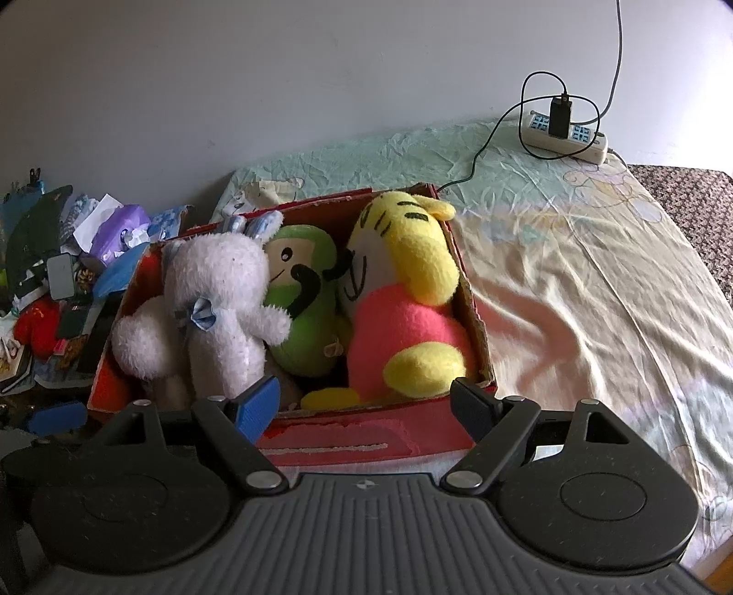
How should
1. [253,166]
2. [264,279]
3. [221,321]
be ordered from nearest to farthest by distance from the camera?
[221,321] → [264,279] → [253,166]

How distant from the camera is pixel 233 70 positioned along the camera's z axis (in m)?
0.491

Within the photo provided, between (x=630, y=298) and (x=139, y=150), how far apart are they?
0.908m

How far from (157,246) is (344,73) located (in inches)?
17.91

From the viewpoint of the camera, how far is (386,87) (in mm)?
551

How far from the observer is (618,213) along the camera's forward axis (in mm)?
391

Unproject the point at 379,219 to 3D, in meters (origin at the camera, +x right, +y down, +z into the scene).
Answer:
(0.007, -0.051, 0.219)

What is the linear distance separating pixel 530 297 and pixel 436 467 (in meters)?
0.199

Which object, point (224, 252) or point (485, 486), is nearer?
point (485, 486)

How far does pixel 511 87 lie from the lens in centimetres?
54.4

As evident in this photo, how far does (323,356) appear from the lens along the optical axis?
9.28 inches

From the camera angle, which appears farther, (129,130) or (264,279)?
(129,130)

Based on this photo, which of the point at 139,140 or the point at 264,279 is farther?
the point at 139,140

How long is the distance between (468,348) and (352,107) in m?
0.563

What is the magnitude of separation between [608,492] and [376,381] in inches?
6.21

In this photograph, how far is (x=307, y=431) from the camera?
0.591ft

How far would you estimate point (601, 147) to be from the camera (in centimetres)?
45.0

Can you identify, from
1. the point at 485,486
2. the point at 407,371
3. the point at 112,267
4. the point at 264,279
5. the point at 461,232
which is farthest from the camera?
the point at 112,267

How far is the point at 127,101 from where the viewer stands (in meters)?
0.482

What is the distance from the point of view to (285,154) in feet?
2.098

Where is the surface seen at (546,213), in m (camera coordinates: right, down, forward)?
(0.244, -0.115, 0.413)

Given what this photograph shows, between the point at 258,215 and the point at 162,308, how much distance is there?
0.118 m

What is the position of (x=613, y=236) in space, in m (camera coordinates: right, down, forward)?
(0.327, -0.081, 0.365)
